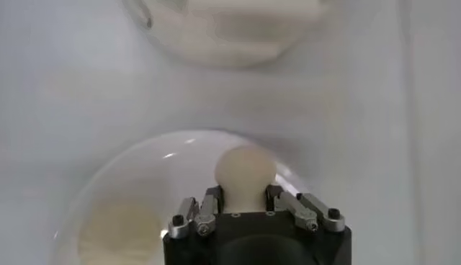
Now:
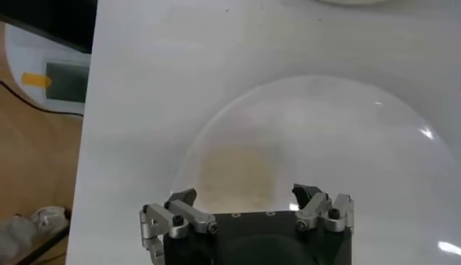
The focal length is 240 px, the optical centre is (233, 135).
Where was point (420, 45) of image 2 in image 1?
[284, 97]
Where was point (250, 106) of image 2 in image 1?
[133, 157]
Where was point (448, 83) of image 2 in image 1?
[308, 127]
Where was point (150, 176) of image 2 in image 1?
[25, 238]
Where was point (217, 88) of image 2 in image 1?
[102, 141]
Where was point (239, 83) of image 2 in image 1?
[124, 136]
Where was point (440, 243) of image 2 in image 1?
out of view
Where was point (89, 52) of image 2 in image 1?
out of view
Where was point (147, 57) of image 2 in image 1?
[25, 113]
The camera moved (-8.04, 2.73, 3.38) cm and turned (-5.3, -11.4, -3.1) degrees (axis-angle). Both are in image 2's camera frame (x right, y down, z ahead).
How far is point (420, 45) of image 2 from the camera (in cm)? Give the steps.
Match in image 1: (284, 97)
Lens distortion: small
With the camera's turn undone = (284, 97) rotated by (5.3, 11.4, 3.1) degrees = (341, 75)
Parallax in x = 341 - 420 = -79 px
Pixels from centre = 341 - 233 = 108 px
Depth = (focal length · move right - pixels from centre · move ahead) / parallax = (240 · (-8.04) - 108 · 3.38) / (-79) = (-1929.6 - 365.04) / (-79) = -2294.64 / (-79) = 29.0 cm
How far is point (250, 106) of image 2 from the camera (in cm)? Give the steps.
Match in image 1: (133, 157)
Lens distortion: small
With the camera's turn undone = (133, 157) rotated by (5.3, 11.4, 3.1) degrees = (185, 130)
Parallax in x = 185 - 250 = -65 px
Pixels from centre = 185 - 233 = -48 px
Depth = (focal length · move right - pixels from centre · move ahead) / parallax = (240 · (-8.04) - (-48) · 3.38) / (-65) = (-1929.6 - (-162.24)) / (-65) = -1767.36 / (-65) = 27.2 cm
